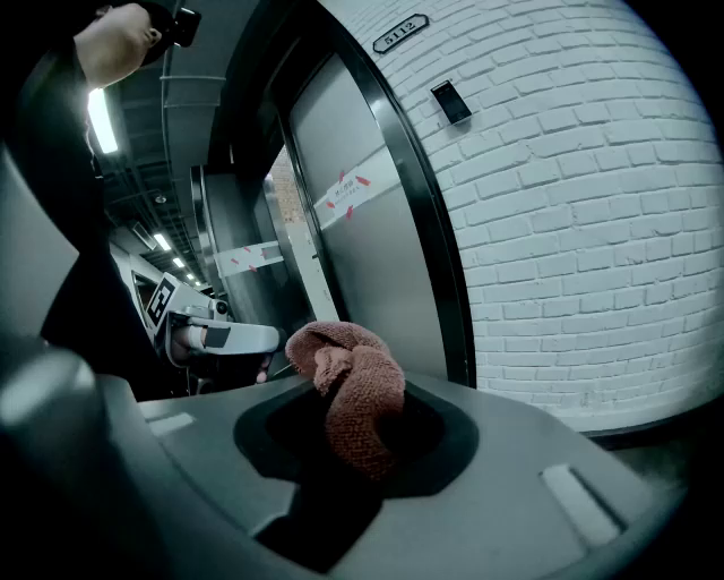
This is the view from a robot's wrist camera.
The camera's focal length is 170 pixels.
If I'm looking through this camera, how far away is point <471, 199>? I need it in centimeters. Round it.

About 42 centimeters.

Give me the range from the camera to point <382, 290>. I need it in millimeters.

Close to 1006 millimeters.

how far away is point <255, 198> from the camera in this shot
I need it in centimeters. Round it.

Looks like 180 centimeters.

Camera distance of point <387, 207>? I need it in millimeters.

810 millimeters from the camera.

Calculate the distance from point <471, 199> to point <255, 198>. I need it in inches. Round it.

Roughly 92 inches.

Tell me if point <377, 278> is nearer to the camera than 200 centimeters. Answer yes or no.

Yes

